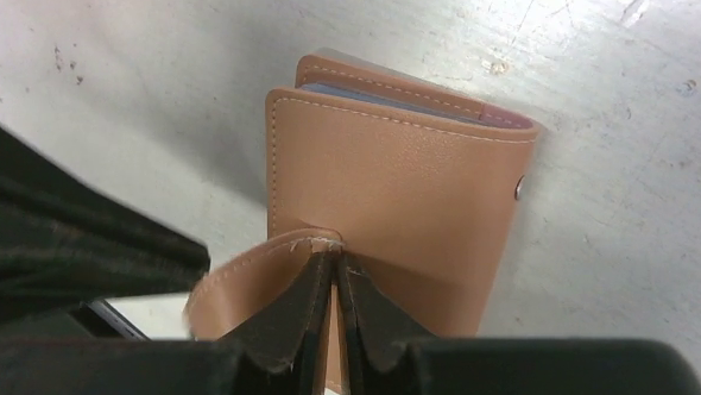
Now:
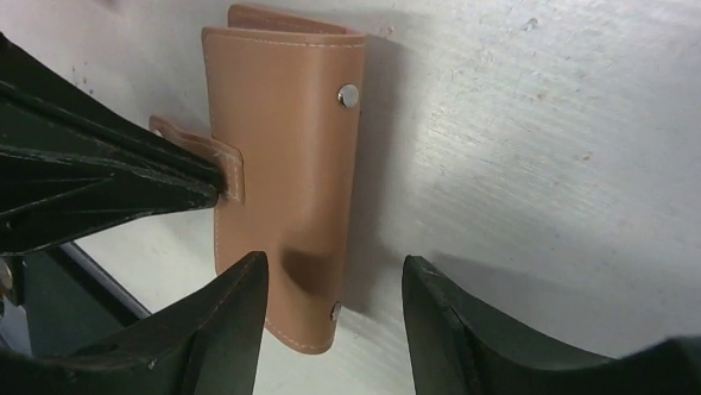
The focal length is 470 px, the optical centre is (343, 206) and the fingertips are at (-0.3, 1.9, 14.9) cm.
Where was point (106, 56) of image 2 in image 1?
[106, 39]
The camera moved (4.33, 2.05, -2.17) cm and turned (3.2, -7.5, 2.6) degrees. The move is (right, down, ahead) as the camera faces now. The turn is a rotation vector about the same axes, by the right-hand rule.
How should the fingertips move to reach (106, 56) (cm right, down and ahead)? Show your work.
Match in image 1: (106, 39)
Lens distortion: small
Corrected for the turn = (106, 39) rotated by (-3.2, 7.5, -2.6) degrees = (176, 85)
Shift in x = 176 − 106 = 70 px
Pixels from centre = 176 − 343 = -167 px
Depth = (focal length × move right − pixels from centre × move ahead) ÷ shift = (470 × 4.33 − (-167) × (-2.17)) ÷ 70 = (2035.1 − 362.39) ÷ 70 = 1672.71 ÷ 70 = 23.9 cm
Right of the camera ≈ -12.2 cm
Down from the camera ≈ -7.8 cm
Offset = (right, down, depth) − fingertips = (-12.2, -7.8, 23.9) − (-0.3, 1.9, 14.9) = (-11.9, -9.7, 9.0) cm
Between the fingers? no
